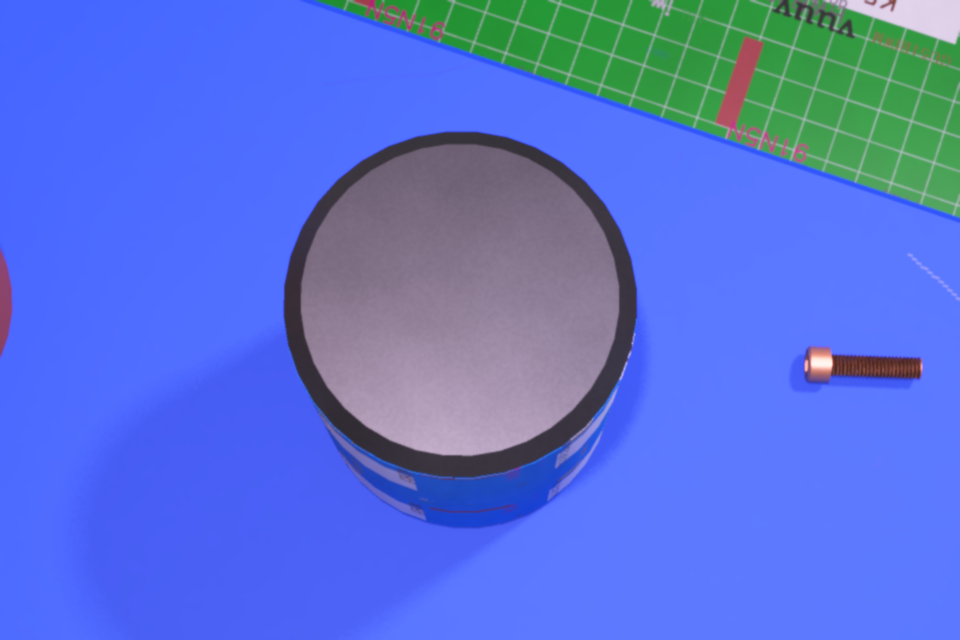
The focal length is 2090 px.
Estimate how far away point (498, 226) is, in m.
0.43
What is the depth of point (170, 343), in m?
0.54
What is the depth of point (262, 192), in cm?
55.0
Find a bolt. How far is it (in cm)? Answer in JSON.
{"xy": [857, 365], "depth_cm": 53.3}
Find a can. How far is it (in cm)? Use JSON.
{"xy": [461, 324], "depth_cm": 43.1}
